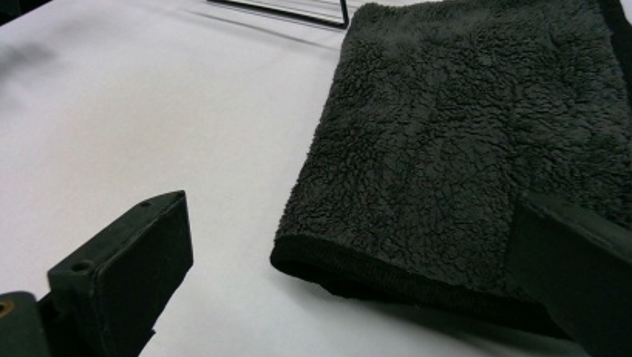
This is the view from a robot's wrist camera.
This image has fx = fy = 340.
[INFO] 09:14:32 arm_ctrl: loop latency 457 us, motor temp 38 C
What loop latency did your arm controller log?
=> The logged loop latency was 457 us.
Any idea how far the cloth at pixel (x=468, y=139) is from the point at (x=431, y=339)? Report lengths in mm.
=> I get 84 mm.
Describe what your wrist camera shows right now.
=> A fluffy, dark folded towel lies on a white surface, with my two gripper fingers reaching in from the lower left and right. Part of a thin black wire frame can be seen at the top edge.
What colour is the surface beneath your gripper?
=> The surface is white.
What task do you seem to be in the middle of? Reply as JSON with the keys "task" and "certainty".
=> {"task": "handling or folding a piece of fabric", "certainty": "low"}
